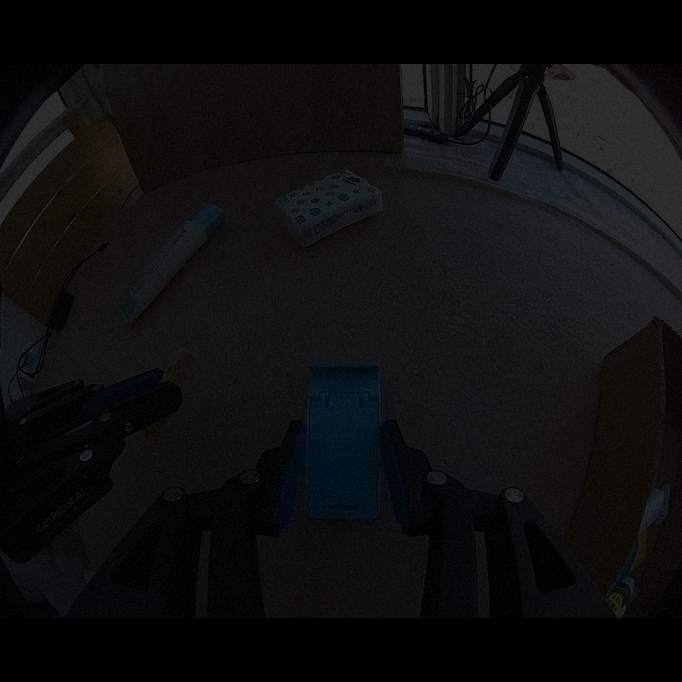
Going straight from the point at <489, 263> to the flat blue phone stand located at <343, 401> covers 14.5 centimeters.
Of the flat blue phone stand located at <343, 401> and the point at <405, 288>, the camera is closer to the flat blue phone stand located at <343, 401>.
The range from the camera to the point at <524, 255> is 16.0 centimeters.
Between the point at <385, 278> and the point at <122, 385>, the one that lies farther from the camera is the point at <385, 278>.
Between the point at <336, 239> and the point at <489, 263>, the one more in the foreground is the point at <489, 263>.
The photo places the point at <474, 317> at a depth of 14.9 centimeters.
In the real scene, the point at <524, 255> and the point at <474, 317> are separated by 8.4 centimeters, point to point.
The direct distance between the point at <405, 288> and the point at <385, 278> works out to 1.5 centimeters.
